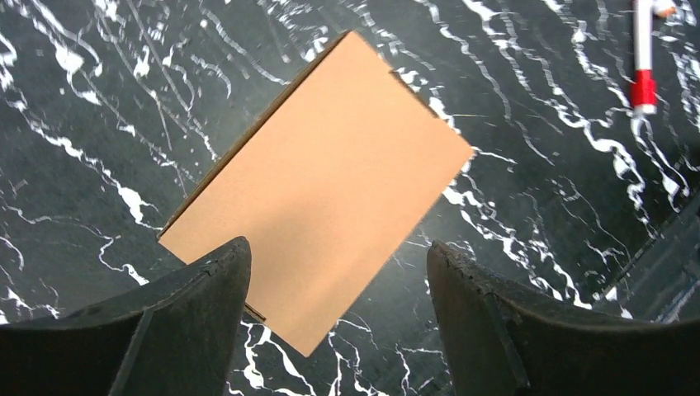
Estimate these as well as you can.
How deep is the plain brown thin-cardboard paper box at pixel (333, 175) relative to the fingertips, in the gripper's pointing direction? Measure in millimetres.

95

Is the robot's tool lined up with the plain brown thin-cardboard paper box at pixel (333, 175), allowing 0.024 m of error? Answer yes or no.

No

